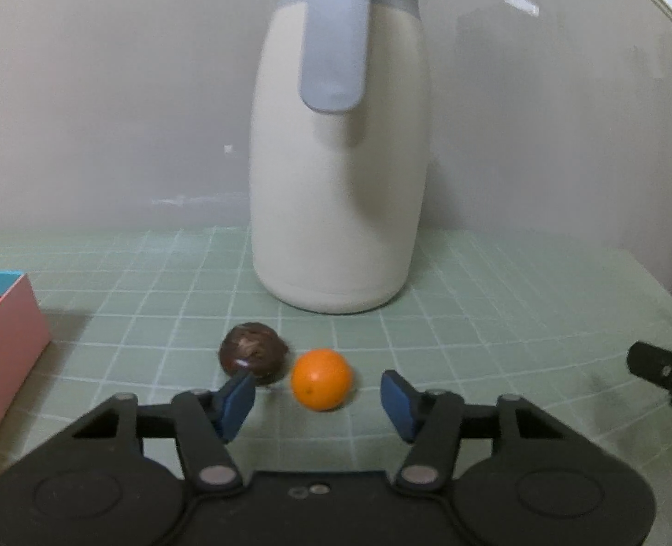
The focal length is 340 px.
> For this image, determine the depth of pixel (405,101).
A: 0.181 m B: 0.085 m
A
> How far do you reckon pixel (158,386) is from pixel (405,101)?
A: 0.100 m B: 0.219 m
B
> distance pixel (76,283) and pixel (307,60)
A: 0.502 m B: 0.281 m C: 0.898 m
B
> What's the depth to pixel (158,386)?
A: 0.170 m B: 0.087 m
A
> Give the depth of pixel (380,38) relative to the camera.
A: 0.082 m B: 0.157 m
B
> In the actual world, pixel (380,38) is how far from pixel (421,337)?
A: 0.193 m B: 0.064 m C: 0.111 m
A
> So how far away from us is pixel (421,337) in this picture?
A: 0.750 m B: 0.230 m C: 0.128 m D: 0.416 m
B
